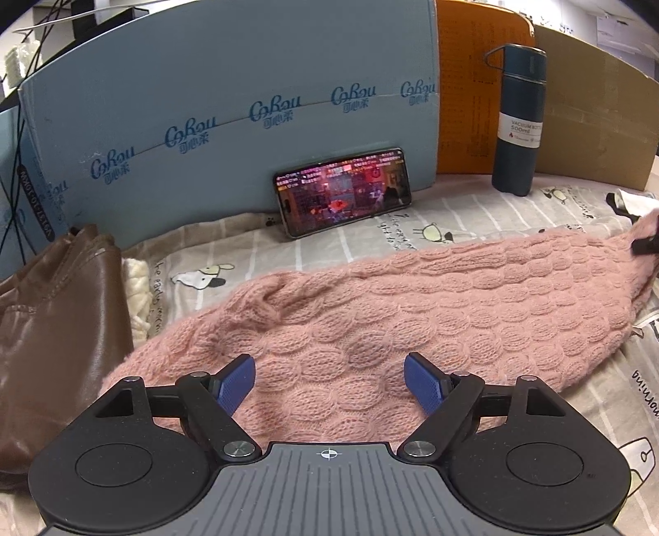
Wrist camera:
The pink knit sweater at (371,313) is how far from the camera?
Approx. 16.0cm
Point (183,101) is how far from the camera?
Approx. 22.7cm
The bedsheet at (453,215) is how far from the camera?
Approx. 33.8cm
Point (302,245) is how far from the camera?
Approx. 30.9cm
